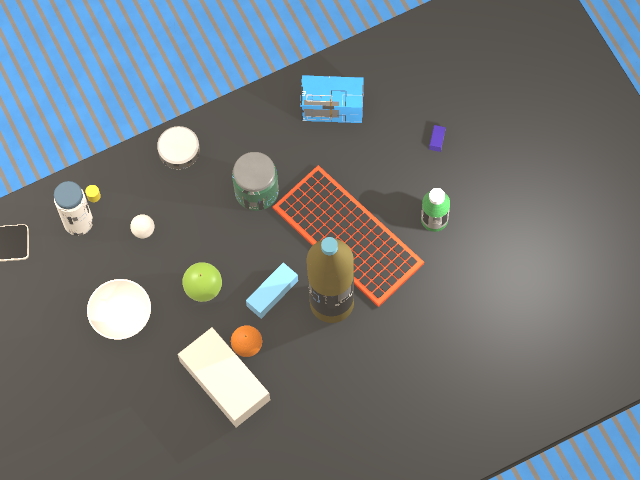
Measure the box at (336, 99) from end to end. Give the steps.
Actual span ≈ 12.4 cm
Edges: (301, 98), (362, 100)
Span in pixels = √((362 − 301)² + (100 − 98)²) = 61 px
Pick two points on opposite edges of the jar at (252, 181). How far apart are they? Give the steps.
Actual span ≈ 8.9 cm
Edges: (233, 184), (277, 178)
Span in pixels = √((277 − 233)² + (184 − 178)²) = 44 px
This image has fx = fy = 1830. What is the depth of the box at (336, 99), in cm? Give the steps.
Depth = focal length × actual span ÷ span in pixels = 1830 × 12.4 ÷ 61 = 372.0 cm
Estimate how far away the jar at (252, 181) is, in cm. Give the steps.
Depth = focal length × actual span ÷ span in pixels = 1830 × 8.9 ÷ 44 = 370.2 cm
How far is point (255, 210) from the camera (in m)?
3.710
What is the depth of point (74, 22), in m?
4.651
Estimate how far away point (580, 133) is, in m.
3.767
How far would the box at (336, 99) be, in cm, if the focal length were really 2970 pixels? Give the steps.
Depth = focal length × actual span ÷ span in pixels = 2970 × 12.4 ÷ 61 = 603.7 cm
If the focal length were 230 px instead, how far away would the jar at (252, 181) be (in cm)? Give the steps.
Depth = focal length × actual span ÷ span in pixels = 230 × 8.9 ÷ 44 = 46.5 cm
